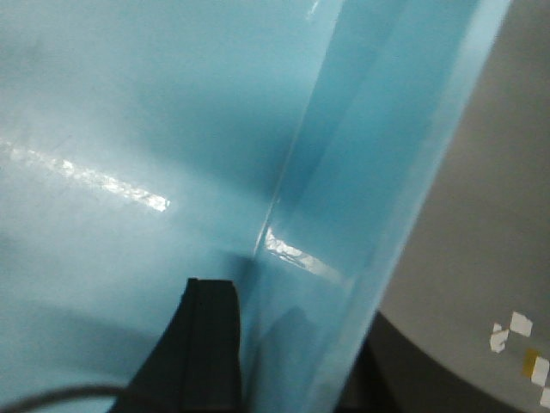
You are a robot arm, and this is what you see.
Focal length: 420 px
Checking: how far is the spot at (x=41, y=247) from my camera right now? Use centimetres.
14.7
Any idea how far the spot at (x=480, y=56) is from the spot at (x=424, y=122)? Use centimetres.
1.1
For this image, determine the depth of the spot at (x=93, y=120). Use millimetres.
149
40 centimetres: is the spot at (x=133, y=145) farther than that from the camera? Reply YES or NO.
NO
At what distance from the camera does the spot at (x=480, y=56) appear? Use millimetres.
60
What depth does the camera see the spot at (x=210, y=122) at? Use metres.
0.156
